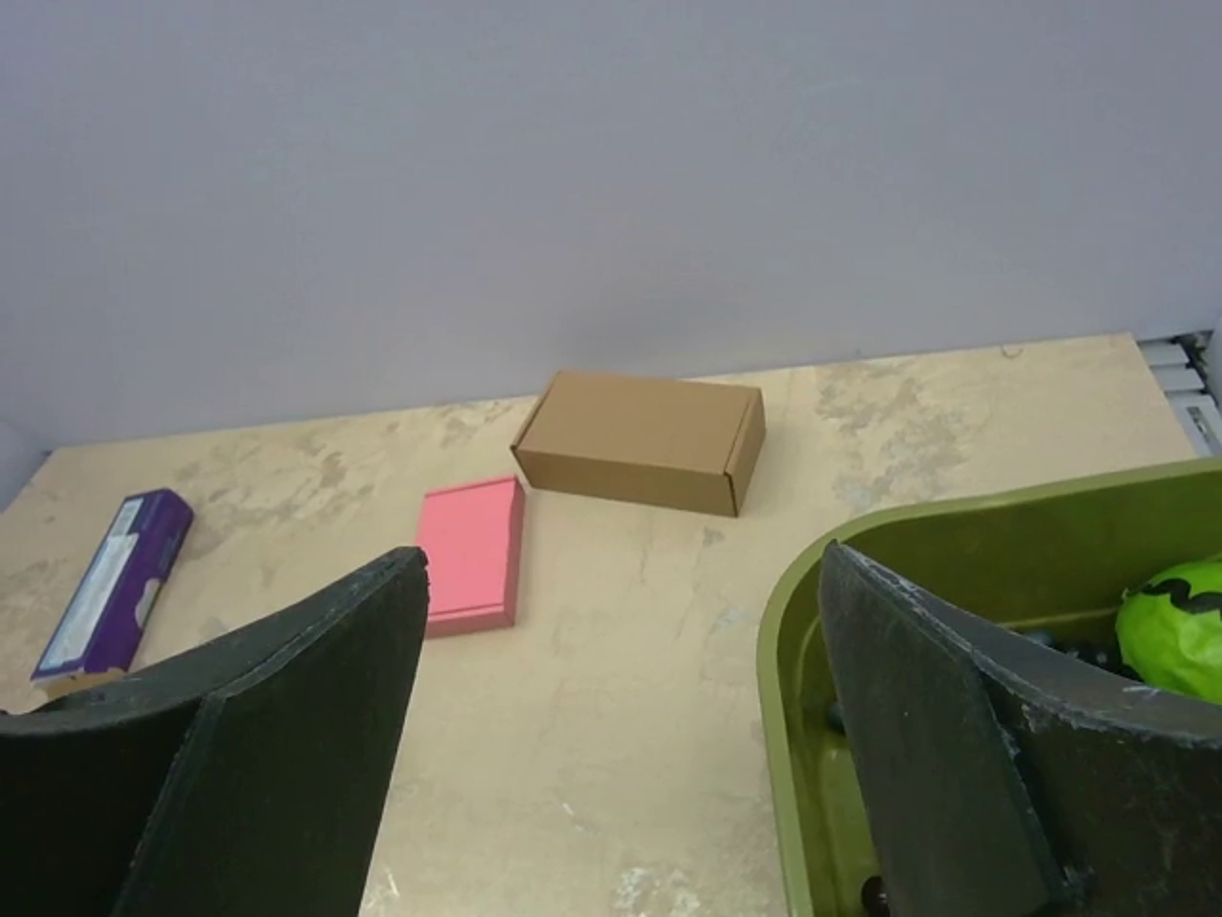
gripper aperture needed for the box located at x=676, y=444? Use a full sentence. Measured across, the box located at x=676, y=444 comes to 10.0 cm.
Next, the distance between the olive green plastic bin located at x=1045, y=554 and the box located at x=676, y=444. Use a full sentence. In the real scene, the olive green plastic bin located at x=1045, y=554 and the box located at x=676, y=444 are separated by 26.9 cm, point to point.
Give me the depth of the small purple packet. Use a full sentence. Along the camera's viewing axis, the small purple packet is 59.1 cm out.
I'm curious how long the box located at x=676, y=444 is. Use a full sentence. Measured end to end, the box located at x=676, y=444 is approximately 18.7 cm.
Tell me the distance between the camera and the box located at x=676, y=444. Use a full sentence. The camera sees the box located at x=676, y=444 at a depth of 56.2 cm.
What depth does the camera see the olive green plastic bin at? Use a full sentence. The picture puts the olive green plastic bin at a depth of 35.5 cm.
